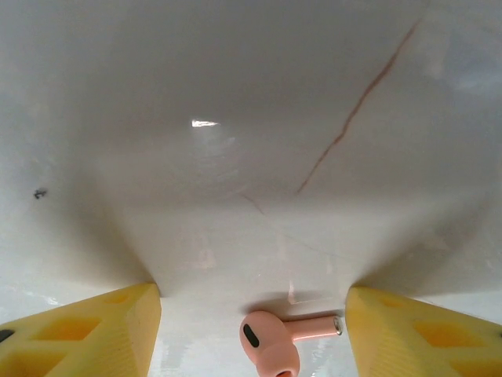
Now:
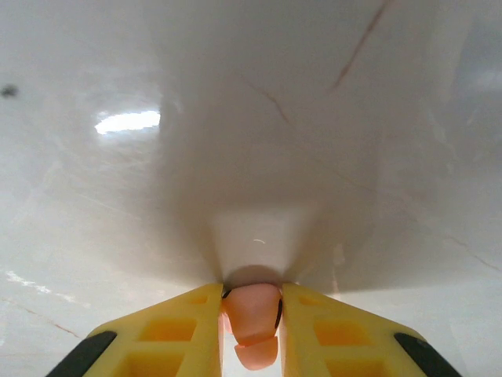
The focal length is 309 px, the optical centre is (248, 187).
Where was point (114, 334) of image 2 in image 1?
on the gripper
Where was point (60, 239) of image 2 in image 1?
[73, 288]
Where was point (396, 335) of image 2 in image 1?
on the gripper
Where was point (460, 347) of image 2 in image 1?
hidden
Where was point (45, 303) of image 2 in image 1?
hidden
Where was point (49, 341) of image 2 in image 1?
hidden
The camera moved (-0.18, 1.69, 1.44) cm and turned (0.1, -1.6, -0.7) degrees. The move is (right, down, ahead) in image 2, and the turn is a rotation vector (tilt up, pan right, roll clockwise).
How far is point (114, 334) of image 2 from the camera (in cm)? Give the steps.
Same point in image 1: it moves with the camera, so can't triangulate
Depth by eye ~ 6.2 cm
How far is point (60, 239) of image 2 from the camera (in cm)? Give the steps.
Same point in image 1: (73, 288)
Lens distortion: small
Without the rotation = (73, 288) rotated by (-0.1, 1.6, 0.7) degrees = (83, 285)
Disparity in y = 285 - 239 = 46 px
Pixels from centre = 285 - 187 = 98 px
Depth = (focal length * move down - pixels from centre * move ahead) / disparity = (309 * 1.69 - 98 * 1.44) / 46 = (522.21 - 141.12) / 46 = 381.09 / 46 = 8.3 cm
